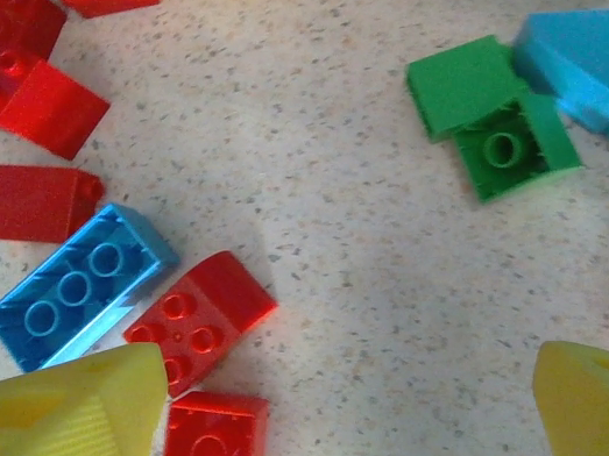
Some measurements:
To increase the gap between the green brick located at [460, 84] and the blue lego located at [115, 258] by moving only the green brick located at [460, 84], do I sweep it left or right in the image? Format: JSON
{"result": "right"}
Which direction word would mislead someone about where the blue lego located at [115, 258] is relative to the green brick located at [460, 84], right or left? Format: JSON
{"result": "right"}
